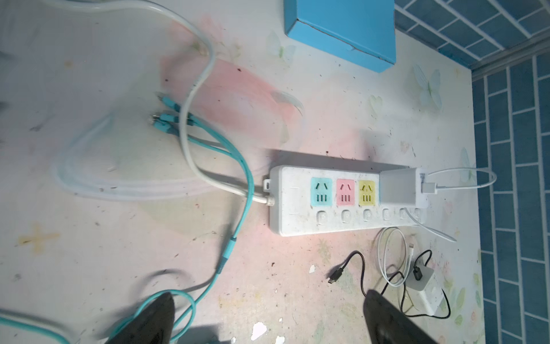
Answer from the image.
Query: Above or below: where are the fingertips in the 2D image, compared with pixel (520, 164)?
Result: Below
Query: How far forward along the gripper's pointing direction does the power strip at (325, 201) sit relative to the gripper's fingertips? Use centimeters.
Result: About 14.5 cm
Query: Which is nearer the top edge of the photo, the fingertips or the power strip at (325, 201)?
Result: The power strip at (325, 201)
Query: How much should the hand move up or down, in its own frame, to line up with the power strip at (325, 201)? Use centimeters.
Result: Down by 4.0 cm
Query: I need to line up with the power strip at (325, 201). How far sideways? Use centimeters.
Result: Right by 7.2 cm
